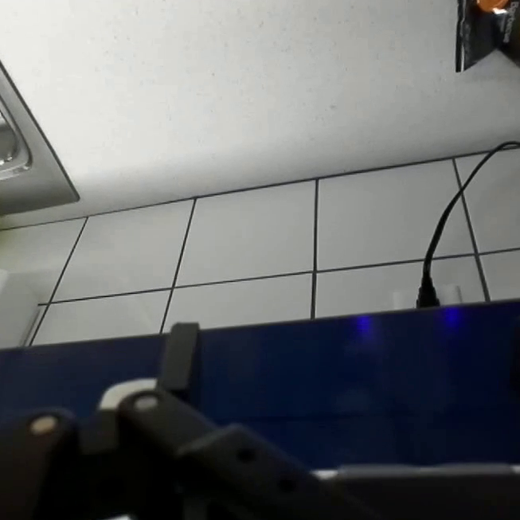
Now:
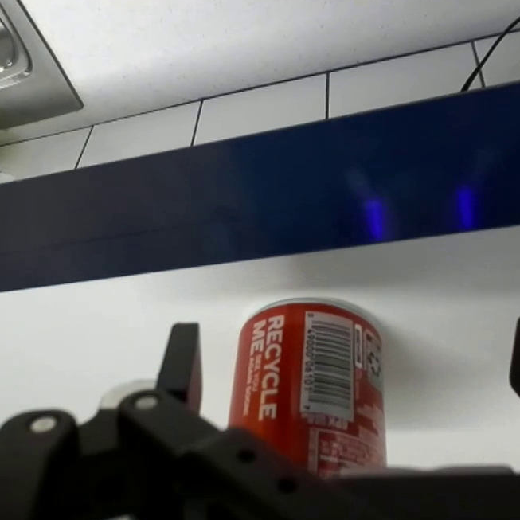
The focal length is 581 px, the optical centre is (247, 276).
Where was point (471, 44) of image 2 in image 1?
[453, 162]
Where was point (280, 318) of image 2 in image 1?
out of view
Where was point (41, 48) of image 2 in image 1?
[41, 145]
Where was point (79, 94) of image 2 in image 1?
[76, 188]
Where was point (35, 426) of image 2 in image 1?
on the gripper
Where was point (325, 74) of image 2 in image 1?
[314, 181]
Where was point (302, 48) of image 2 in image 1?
[293, 157]
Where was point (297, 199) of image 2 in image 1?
[297, 409]
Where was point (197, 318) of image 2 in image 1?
hidden
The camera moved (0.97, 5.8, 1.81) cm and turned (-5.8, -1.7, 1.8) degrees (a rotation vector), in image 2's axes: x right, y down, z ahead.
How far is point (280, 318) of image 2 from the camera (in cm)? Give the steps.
Match in image 1: out of view, so can't triangulate
Estimated depth ~ 21.5 cm
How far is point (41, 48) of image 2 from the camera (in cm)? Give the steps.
Match in image 1: (41, 145)
Lens distortion: small
Corrected for the turn = (41, 145) rotated by (5.8, 1.7, -1.8) degrees = (50, 90)
Shift in y = 90 - 48 = 42 px
Pixels from centre = 90 - 276 = -186 px
Depth = (focal length * move down - pixels from centre * move ahead) / shift = (581 * 5.8 - (-186) * 1.81) / 42 = (3369.8 - (-336.66)) / 42 = 3706.46 / 42 = 88.2 cm
